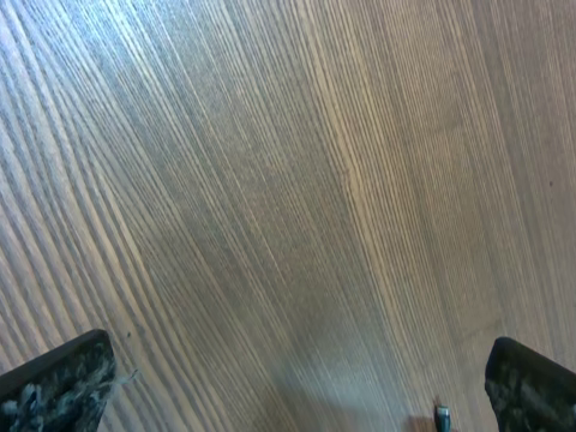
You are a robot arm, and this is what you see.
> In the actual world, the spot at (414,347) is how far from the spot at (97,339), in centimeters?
Approx. 24.6 centimeters.
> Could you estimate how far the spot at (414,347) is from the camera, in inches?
Approx. 11.1 inches.
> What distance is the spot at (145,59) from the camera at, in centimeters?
Approx. 19.4 centimeters.
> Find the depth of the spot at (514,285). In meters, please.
Approx. 0.307 meters.
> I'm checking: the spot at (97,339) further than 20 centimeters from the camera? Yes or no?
No.
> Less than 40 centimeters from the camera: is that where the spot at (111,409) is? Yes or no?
Yes.
